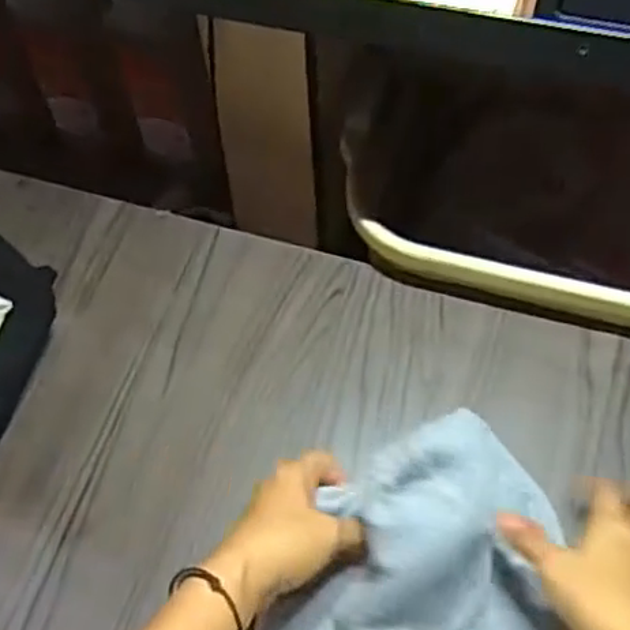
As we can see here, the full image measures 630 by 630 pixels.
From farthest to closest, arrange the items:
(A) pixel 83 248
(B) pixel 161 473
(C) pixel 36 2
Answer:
(C) pixel 36 2, (A) pixel 83 248, (B) pixel 161 473

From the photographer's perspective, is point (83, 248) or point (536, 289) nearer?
point (536, 289)

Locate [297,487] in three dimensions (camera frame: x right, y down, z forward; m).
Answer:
(-0.012, 0.107, 0.517)

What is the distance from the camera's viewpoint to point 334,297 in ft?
2.296

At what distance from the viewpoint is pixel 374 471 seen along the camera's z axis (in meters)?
0.537

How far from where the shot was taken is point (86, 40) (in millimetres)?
896

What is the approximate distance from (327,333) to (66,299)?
9.31 inches

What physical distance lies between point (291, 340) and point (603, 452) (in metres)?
0.254

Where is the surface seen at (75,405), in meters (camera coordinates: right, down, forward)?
(-0.196, 0.073, 0.658)

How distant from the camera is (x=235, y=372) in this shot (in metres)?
0.666

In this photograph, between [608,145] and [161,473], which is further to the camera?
[608,145]

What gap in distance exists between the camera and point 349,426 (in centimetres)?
63.8

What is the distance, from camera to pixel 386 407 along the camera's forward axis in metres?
0.644

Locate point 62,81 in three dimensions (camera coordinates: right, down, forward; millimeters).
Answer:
(-313, -289, 976)

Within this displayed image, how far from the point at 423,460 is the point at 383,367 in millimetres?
137

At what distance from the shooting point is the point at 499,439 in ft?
2.009

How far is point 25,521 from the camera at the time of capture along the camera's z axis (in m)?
0.610

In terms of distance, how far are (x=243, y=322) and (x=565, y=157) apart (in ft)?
1.200

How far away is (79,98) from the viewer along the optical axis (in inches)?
38.75

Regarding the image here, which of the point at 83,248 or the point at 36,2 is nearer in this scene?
the point at 83,248

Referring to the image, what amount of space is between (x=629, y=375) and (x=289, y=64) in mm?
377

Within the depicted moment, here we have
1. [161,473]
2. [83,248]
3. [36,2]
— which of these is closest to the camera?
[161,473]
